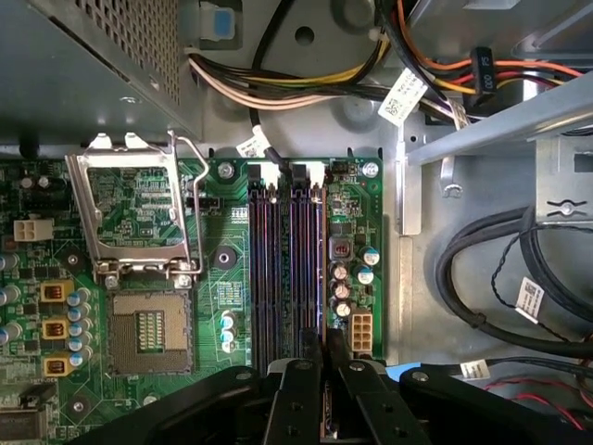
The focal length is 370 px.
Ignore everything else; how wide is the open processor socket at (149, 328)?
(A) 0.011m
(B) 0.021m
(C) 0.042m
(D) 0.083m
C
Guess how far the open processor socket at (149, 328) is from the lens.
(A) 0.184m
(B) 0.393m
A
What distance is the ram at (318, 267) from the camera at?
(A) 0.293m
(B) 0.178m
B
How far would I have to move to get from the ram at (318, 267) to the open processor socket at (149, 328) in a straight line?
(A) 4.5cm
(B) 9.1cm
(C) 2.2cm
B
